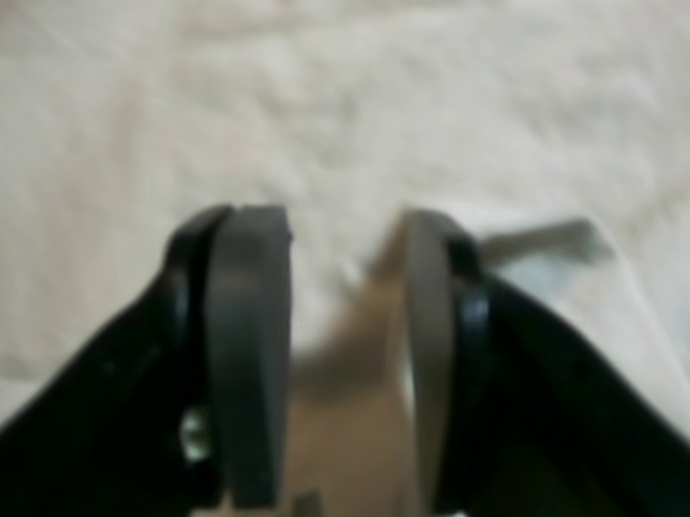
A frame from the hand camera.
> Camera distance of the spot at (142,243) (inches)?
approx. 8.7 inches
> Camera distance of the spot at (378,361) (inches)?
approx. 7.2 inches
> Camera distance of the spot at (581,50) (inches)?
approx. 7.8 inches
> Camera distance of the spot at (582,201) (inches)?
approx. 7.1 inches
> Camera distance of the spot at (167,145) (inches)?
approx. 9.1 inches
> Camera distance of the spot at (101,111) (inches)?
approx. 9.6 inches
